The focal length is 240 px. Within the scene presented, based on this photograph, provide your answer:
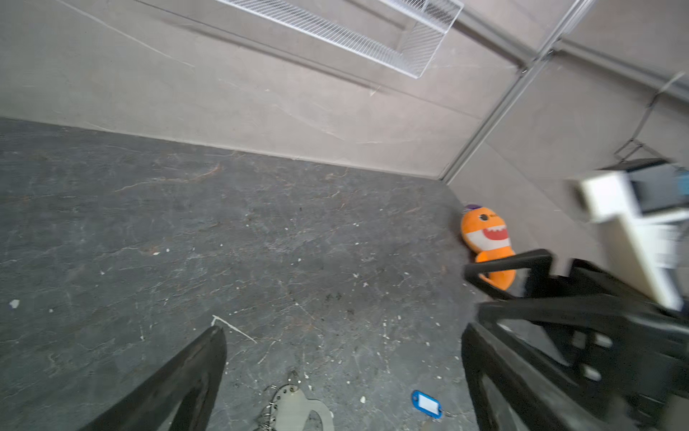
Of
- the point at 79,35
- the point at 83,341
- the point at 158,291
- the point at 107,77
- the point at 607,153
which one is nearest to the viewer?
the point at 83,341

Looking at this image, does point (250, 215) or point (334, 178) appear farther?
point (334, 178)

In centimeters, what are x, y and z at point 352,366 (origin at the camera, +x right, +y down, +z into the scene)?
(1.2, 22.3, 35.5)

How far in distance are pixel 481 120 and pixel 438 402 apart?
0.771m

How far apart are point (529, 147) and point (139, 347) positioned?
3.146ft

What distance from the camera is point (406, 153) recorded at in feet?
2.621

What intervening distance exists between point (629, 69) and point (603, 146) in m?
0.156

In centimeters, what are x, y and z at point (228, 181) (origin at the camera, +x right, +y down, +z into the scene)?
(-24.3, -4.5, 50.6)

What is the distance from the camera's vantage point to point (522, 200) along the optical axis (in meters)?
0.732

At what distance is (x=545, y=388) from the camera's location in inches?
2.40

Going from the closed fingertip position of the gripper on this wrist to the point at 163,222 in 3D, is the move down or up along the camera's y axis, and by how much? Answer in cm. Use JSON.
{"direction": "up", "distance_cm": 2.3}

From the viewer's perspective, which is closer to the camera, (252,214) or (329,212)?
(252,214)

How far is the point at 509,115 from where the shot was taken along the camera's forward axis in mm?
769

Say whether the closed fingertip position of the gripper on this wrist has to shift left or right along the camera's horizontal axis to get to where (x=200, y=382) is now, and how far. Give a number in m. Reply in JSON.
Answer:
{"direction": "left", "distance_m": 0.048}

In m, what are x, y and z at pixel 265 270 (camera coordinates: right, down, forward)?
(-0.132, 0.103, 0.403)

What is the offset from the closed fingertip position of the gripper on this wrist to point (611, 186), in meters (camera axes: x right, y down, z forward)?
(0.177, -0.061, 0.065)

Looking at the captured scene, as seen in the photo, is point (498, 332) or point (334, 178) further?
point (334, 178)

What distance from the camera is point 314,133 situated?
644 mm

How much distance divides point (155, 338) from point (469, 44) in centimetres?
83.0

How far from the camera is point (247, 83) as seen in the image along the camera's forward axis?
1.694 ft

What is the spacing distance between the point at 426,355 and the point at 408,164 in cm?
57.0

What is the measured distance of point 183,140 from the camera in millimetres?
550

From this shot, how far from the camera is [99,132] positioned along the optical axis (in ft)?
1.519

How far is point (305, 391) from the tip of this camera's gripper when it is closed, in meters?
0.285

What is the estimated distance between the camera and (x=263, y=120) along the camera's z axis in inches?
22.77

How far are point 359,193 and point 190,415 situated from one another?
58.5 centimetres

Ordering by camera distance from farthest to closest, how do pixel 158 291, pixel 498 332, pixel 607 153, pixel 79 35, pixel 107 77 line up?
pixel 607 153 → pixel 107 77 → pixel 79 35 → pixel 158 291 → pixel 498 332
